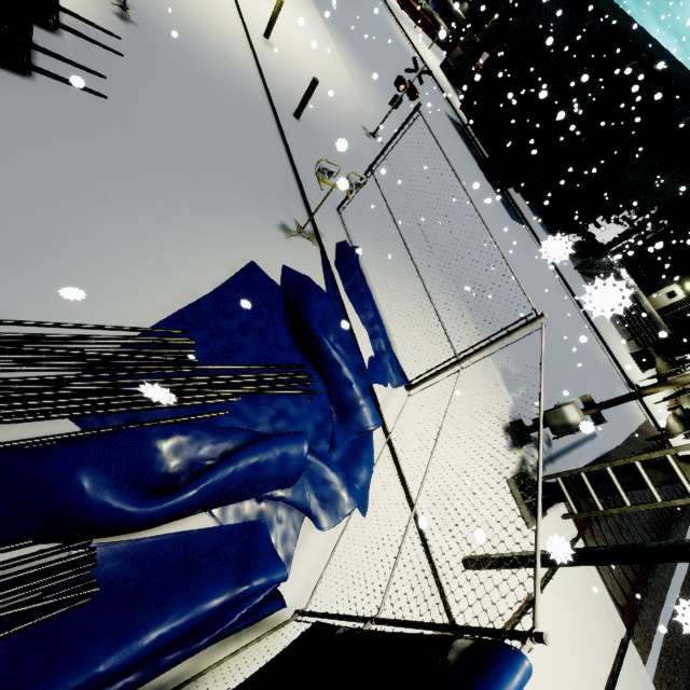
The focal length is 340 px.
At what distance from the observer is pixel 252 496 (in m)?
4.49

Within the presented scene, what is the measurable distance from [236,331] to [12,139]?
4176mm

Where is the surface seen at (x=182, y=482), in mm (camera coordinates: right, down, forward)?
(-1957, 1658, 4160)

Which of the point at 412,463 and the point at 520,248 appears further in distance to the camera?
the point at 520,248

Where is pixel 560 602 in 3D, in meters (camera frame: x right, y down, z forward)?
(4.44, 5.31, 7.13)

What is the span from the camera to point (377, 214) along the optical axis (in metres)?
10.7

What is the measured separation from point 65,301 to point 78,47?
231 inches

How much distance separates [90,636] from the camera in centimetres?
304

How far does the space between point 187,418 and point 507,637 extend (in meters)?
3.94

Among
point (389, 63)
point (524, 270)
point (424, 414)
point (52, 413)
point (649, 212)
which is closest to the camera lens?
point (52, 413)

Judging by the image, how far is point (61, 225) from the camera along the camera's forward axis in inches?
191

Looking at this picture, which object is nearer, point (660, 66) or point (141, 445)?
point (141, 445)

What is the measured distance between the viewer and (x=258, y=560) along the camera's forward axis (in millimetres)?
4035

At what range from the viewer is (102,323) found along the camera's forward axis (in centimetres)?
455

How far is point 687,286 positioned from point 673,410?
16.9 m

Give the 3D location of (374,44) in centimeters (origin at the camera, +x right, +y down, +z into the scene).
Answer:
(200, -2026, 2328)

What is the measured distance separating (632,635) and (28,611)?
12047mm

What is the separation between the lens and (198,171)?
7043 mm

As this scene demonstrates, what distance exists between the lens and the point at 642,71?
22266 mm

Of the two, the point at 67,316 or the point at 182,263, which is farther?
the point at 182,263

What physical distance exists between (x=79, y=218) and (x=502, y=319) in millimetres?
13097

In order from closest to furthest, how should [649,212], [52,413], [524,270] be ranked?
[52,413], [524,270], [649,212]

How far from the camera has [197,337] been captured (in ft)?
17.2
